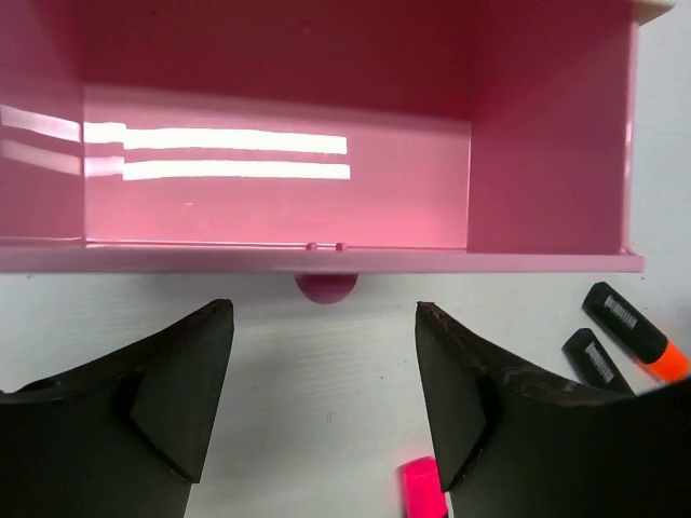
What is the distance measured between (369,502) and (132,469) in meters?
0.221

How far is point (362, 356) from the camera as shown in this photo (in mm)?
257

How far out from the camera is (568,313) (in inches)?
12.05

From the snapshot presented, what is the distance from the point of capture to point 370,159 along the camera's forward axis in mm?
165

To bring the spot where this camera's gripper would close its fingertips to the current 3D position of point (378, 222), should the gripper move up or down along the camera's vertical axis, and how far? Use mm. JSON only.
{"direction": "up", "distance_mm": 33}

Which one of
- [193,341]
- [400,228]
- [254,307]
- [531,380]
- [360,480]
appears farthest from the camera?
[360,480]

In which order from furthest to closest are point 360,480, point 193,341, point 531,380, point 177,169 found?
point 360,480 → point 177,169 → point 193,341 → point 531,380

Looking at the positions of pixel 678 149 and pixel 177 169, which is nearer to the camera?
pixel 177 169

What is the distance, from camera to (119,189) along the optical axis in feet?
0.449

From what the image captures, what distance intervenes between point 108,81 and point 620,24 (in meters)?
0.150

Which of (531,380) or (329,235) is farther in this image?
(329,235)

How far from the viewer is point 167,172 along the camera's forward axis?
141 millimetres

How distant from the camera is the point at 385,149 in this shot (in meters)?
0.167

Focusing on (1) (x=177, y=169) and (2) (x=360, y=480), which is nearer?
(1) (x=177, y=169)

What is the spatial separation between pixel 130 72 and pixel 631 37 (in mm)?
147

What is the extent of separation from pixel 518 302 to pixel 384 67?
0.196 metres

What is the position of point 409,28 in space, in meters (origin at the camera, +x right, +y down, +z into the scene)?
(0.028, -0.092, 0.165)

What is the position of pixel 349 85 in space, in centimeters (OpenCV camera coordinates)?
(0.5, -6.7, 16.1)

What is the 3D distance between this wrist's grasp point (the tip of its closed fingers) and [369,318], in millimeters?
112

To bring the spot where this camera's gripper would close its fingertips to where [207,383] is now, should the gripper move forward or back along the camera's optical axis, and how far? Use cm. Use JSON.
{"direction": "back", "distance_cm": 2.7}

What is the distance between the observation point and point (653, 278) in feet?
1.090

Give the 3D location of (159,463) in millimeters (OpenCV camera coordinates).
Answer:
(-38, 43, 90)

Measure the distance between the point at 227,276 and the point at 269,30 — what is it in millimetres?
126

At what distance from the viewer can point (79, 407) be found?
2.46 inches

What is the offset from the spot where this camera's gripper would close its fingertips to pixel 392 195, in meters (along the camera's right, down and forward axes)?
(0.027, -0.044, 0.020)

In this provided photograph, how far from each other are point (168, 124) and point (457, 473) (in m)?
0.134

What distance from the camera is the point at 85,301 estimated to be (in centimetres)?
21.0
